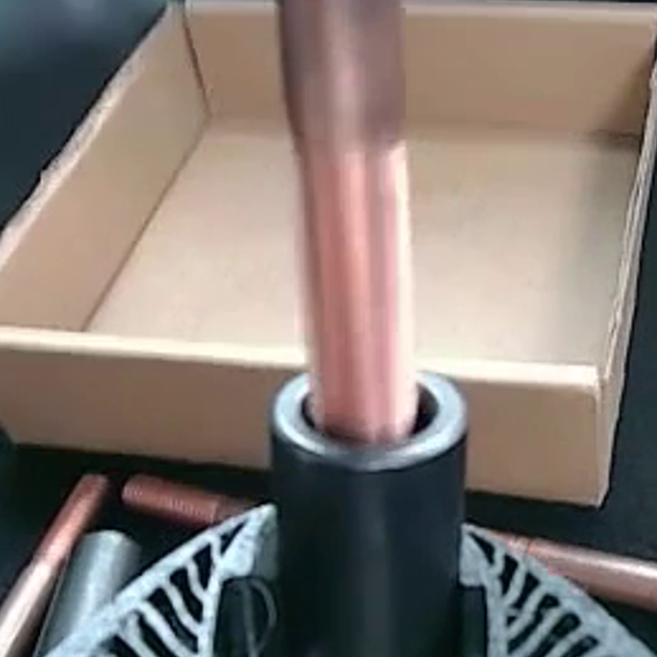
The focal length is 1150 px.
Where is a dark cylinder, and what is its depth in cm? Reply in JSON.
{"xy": [90, 582], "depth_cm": 24.6}
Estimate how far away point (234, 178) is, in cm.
37.2
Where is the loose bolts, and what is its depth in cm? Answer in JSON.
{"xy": [607, 577], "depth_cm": 24.6}
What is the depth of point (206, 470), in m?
0.29
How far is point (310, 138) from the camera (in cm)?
9.3
